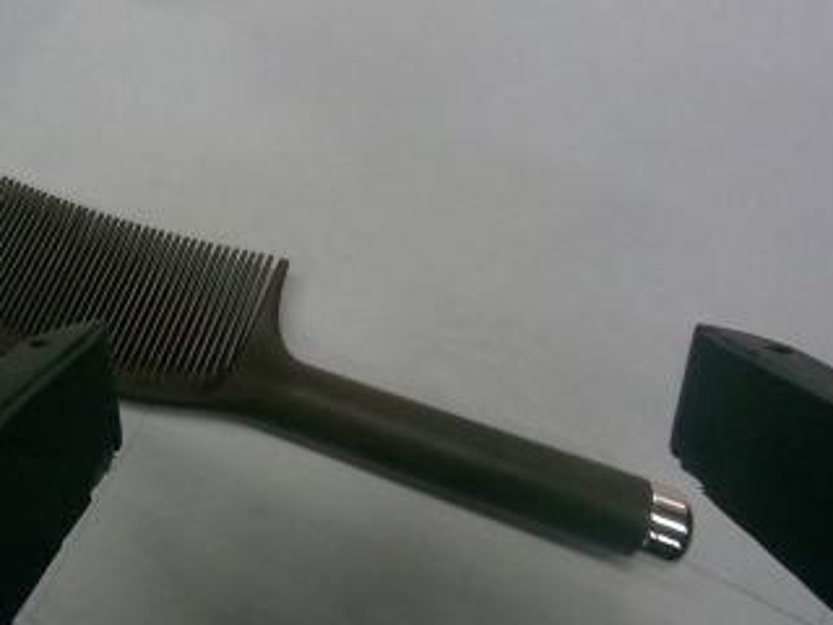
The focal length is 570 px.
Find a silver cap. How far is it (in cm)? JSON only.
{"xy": [667, 537], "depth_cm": 13.9}
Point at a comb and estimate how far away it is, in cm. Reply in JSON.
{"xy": [48, 266], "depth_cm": 16.9}
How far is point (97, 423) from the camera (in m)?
0.084
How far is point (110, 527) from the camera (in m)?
0.155
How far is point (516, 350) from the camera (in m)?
0.157
